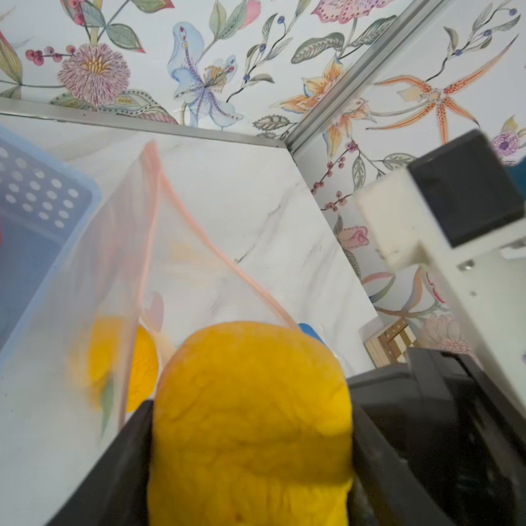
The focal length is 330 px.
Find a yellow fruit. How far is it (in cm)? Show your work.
Position in the image: (251, 455)
Opposite edges: (153, 429), (351, 429)
Apparent size = 351 - 153 = 198 px
Actual size ≈ 4.9 cm
Distance from the camera = focal length · actual size / apparent size = 330 · 4.9 / 198 = 8.2 cm
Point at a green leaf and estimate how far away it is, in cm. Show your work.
Position in the image: (314, 46)
Opposite edges: (293, 54), (343, 37)
Apparent size = √((343 - 293)² + (54 - 37)²) = 53 px
Actual size ≈ 10.0 cm
Distance from the camera = focal length · actual size / apparent size = 330 · 10.0 / 53 = 62.3 cm
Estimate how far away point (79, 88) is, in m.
0.45
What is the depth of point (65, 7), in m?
0.36
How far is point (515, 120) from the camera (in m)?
0.53
